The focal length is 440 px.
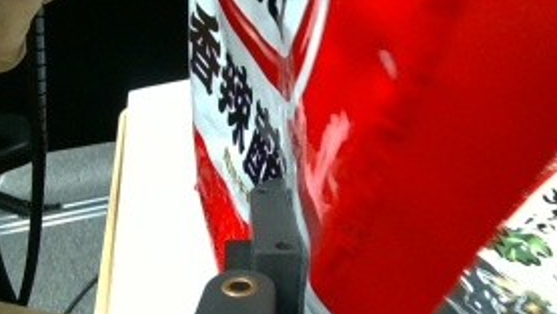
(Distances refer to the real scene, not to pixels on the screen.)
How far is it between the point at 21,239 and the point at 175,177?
115.3 centimetres

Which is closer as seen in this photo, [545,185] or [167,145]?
[545,185]

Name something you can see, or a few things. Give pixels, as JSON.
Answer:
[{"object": "red foil", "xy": [433, 145]}]

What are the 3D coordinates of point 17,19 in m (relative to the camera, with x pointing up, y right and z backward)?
(0.089, -0.167, -0.274)

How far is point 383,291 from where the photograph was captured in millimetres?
59

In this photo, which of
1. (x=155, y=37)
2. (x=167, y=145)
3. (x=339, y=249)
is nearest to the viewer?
(x=339, y=249)

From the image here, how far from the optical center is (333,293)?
6.8 cm

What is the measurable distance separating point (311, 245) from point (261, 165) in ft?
0.156

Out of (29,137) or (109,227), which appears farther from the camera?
(29,137)

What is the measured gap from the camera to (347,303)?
0.217 ft

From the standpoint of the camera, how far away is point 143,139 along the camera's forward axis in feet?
1.269

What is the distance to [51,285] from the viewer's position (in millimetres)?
1108

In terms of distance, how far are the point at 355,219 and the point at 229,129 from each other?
0.090 m

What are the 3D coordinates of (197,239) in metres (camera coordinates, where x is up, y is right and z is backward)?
(-0.055, -0.054, -0.284)

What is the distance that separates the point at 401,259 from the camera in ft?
0.179

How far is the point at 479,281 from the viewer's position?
0.732 feet

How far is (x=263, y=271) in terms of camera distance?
7.9cm

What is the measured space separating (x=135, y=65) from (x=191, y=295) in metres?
1.013
